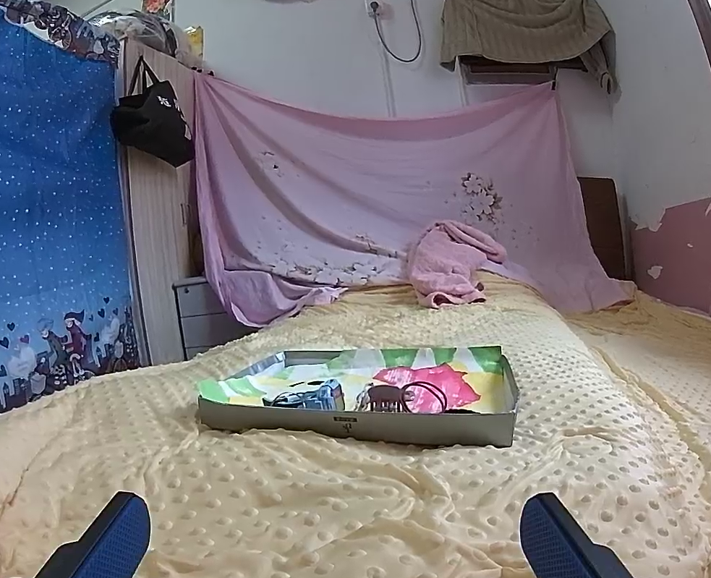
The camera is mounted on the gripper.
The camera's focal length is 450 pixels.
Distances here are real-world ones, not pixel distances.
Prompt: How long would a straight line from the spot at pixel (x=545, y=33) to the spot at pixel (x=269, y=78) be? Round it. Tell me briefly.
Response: Around 1.3 metres.

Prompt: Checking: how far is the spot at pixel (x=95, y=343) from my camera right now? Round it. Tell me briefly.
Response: Roughly 1.1 metres from the viewpoint.

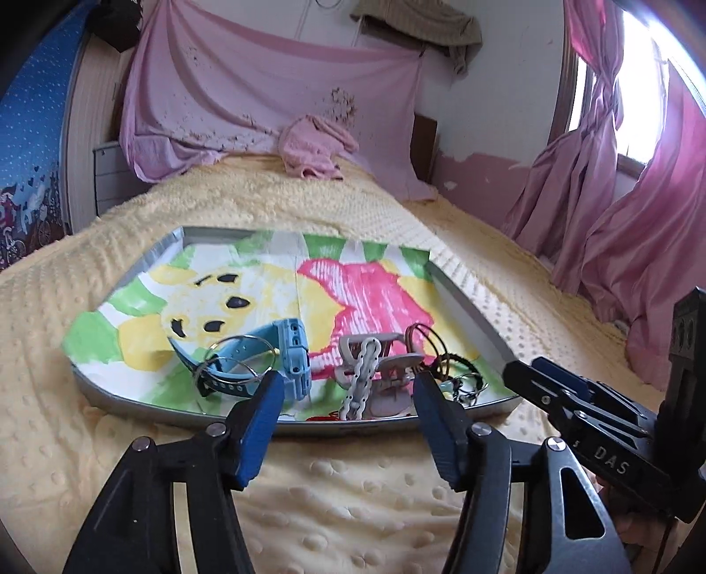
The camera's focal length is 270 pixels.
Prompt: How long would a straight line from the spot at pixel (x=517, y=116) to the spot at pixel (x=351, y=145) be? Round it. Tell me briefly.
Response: Around 0.9 metres.

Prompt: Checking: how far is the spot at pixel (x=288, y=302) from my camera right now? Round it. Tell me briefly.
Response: Roughly 0.3 metres from the viewpoint.

